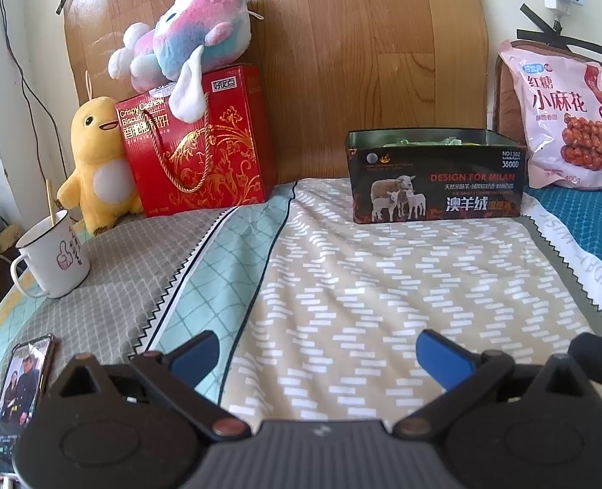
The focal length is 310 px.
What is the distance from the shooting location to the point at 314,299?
242 mm

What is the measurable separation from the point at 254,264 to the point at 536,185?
0.394 metres

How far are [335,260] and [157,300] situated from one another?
0.537 ft

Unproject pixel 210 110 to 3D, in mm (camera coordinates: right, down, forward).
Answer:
(-120, -176, 375)

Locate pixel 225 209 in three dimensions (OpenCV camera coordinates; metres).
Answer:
(-0.103, -0.048, 0.421)

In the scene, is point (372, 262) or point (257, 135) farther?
point (257, 135)

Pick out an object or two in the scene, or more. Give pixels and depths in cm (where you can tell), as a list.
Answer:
- plush toy (187, 46): 30.0 cm
- red biscuit gift box (196, 143): 40.0 cm
- yellow plush duck (95, 160): 39.7 cm
- pink snack bag (567, 118): 29.9 cm
- black open-topped tin box (434, 177): 29.6 cm
- phone (19, 400)

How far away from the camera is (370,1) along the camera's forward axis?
1.146 ft

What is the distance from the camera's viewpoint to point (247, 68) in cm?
36.2

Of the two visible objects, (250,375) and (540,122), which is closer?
(250,375)

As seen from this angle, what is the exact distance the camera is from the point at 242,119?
1.244 ft

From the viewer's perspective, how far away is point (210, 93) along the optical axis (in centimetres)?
36.4

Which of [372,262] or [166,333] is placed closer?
[166,333]

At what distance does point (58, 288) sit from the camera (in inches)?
11.92

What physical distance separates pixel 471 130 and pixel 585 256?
235mm

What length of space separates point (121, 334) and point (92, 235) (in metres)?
0.290

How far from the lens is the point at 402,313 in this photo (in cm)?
21.2

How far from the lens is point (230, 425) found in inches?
2.40
